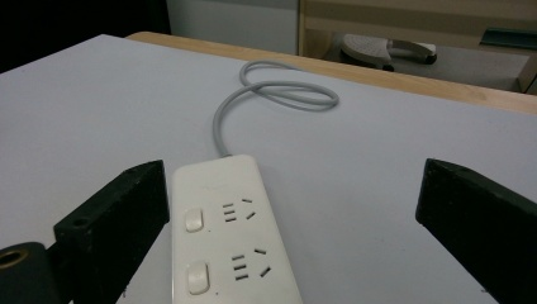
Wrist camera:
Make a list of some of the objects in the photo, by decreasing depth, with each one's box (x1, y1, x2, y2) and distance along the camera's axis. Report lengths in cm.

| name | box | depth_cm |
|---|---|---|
| white office chair base | [341, 34, 437, 71] | 165.0 |
| white power strip | [172, 156, 301, 304] | 17.6 |

